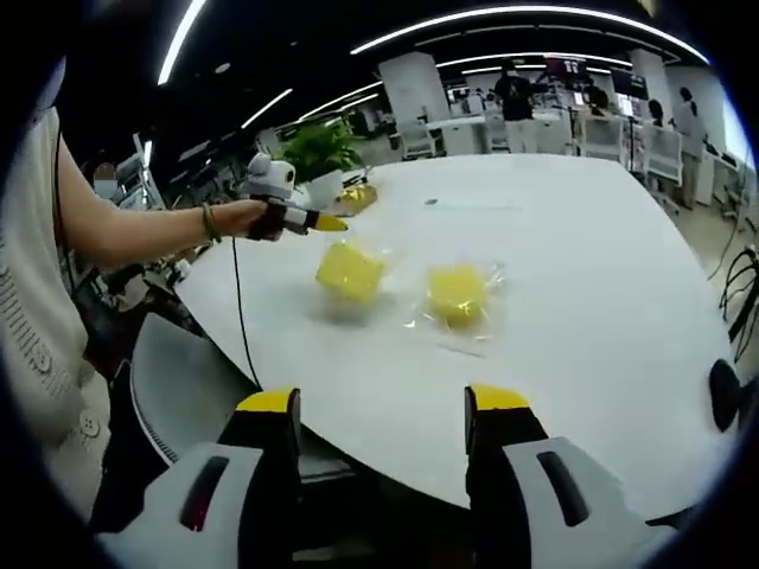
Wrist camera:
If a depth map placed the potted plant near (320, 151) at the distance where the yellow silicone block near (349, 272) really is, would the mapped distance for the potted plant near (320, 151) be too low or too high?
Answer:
too low
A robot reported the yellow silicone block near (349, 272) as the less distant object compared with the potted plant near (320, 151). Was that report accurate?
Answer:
yes
